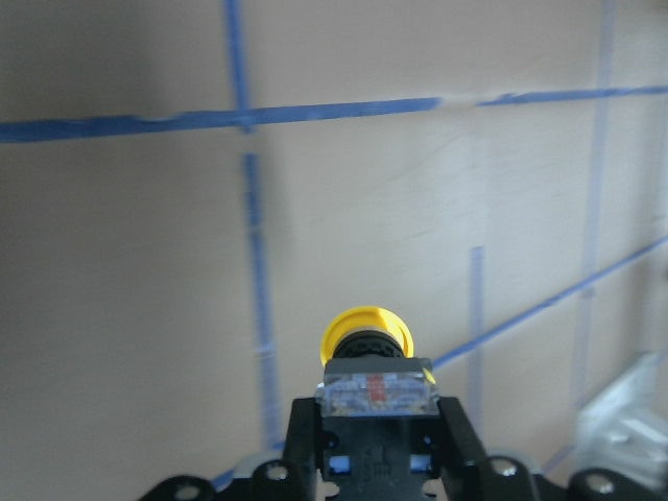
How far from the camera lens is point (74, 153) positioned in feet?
0.812

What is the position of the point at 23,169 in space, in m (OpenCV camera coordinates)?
(-0.152, -0.040, 0.235)

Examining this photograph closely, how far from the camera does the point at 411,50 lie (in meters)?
0.383

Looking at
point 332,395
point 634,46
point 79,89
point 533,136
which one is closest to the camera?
point 332,395

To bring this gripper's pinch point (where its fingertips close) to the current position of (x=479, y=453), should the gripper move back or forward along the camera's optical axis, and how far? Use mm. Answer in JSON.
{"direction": "back", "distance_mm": 40}

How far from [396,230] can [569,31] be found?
323mm

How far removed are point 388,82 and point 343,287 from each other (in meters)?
0.162

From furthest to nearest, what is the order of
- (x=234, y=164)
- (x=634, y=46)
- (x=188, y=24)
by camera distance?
(x=634, y=46)
(x=234, y=164)
(x=188, y=24)

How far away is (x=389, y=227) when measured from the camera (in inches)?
15.66

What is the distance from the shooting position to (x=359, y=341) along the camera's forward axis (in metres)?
0.182

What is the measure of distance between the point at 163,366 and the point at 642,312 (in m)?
0.797

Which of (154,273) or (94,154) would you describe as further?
(154,273)

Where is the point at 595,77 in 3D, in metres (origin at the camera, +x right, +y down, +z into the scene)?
(0.309, -0.209, 0.577)

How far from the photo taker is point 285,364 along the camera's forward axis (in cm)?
35.2

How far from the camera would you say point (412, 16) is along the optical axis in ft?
1.237

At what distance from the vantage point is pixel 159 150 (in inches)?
10.77

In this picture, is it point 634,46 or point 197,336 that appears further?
point 634,46

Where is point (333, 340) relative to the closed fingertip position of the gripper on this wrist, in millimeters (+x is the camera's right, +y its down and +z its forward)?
(-14, -22, 35)

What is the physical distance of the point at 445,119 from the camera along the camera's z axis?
1.378ft

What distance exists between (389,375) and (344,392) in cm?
1.6

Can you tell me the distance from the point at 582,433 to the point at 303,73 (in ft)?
2.165

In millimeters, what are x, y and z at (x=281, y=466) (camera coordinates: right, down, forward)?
(-13, 50, 113)

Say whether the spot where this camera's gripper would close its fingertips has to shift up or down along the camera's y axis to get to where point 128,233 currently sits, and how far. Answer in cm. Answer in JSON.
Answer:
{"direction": "up", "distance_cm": 6.8}

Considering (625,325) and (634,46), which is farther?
(625,325)

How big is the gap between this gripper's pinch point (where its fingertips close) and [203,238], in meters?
0.179

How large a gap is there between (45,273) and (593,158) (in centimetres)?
60.6

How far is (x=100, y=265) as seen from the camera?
0.263 meters
